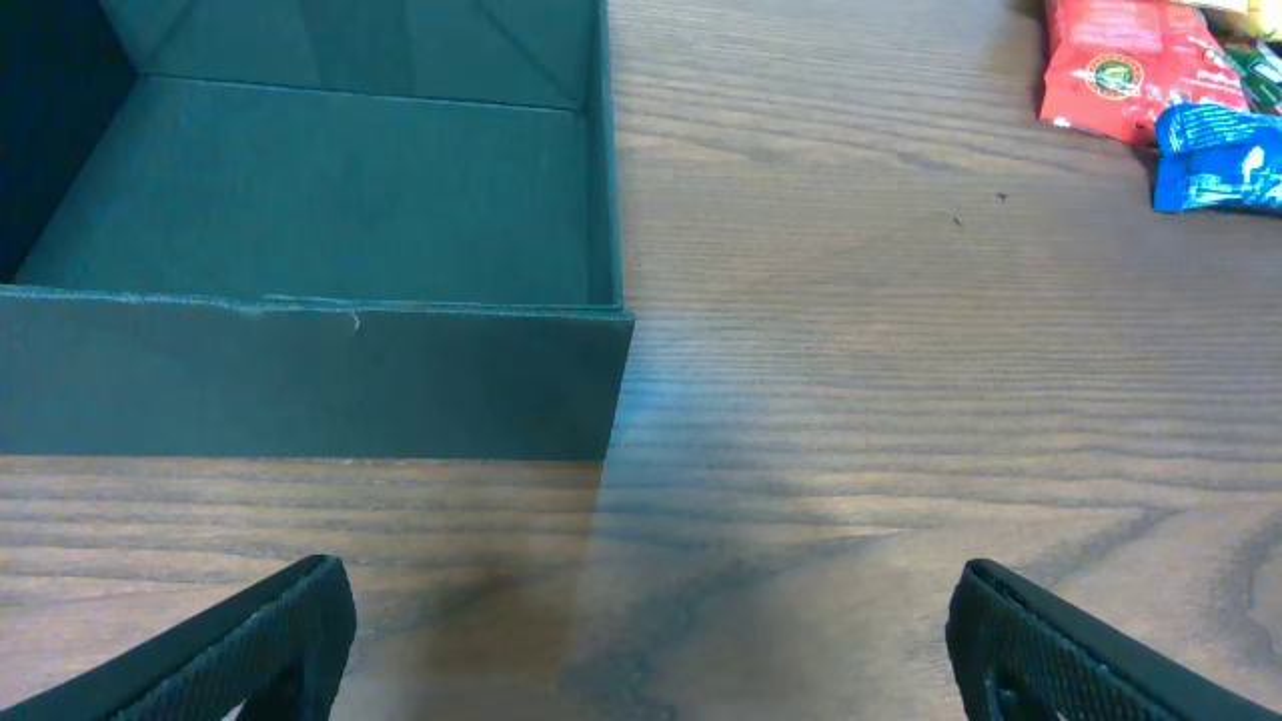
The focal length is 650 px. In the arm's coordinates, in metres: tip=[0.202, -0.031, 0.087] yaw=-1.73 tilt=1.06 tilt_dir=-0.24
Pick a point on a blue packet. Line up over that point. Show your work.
Blue packet: at (1222, 143)
Where the gripper would land: (586, 689)
Error right in the image ≈ 0.301 m
Error up in the image ≈ 0.247 m
Image right, in the arm's axes = (cos(yaw), sin(yaw)) = (cos(-1.73), sin(-1.73)) = (-0.159, -0.987)
Image up, in the arm's axes = (-sin(yaw), cos(yaw)) = (0.987, -0.159)
Move = error right × image right + error up × image up = 0.301 × (-0.159, -0.987) + 0.247 × (0.987, -0.159) = (0.196, -0.336) m
New position = tip + move = (0.202, -0.031) + (0.196, -0.336) = (0.398, -0.367) m
Distance to move = √(0.196² + (-0.336)²) = 0.389 m
Lined up to begin with (within 0.02 m)? 0.389 ≥ 0.02, so no
